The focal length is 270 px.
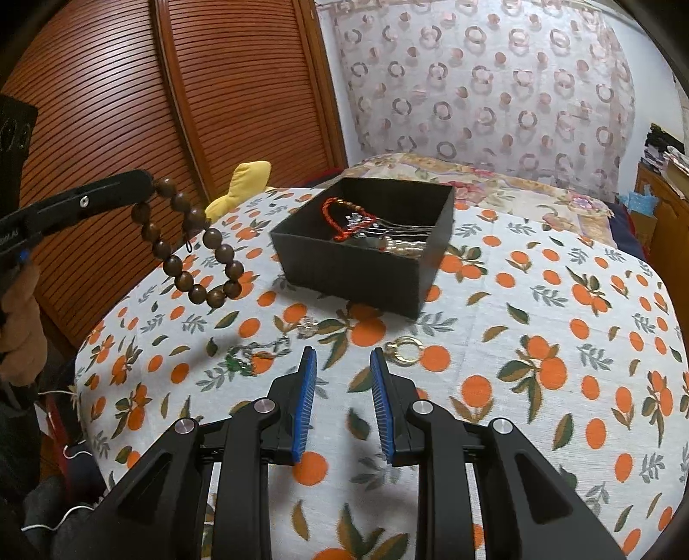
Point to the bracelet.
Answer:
(190,246)

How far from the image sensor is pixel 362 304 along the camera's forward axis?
21.3cm

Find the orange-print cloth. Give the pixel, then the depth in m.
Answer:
(560, 345), 0.144 m

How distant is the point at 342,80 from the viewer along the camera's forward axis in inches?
67.62

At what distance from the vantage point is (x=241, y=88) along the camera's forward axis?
0.728m

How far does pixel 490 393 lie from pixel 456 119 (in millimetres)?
2053

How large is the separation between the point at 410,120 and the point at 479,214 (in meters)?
1.928

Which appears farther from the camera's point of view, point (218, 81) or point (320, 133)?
point (320, 133)

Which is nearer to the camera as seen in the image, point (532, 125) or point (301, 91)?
point (301, 91)

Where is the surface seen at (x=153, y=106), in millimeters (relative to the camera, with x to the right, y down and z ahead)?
(-607, -589, 523)

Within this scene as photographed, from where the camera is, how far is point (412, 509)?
99mm

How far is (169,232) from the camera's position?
2.430 ft

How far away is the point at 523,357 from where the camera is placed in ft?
0.484

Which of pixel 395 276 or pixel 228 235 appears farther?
pixel 228 235

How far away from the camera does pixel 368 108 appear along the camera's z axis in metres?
1.818

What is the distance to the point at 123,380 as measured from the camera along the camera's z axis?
0.189 m

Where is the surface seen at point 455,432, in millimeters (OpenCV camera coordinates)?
(33, 41, 65)

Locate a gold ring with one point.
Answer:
[405, 349]

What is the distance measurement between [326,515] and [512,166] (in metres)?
2.152

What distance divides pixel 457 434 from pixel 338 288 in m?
0.162

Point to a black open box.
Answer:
(366, 241)
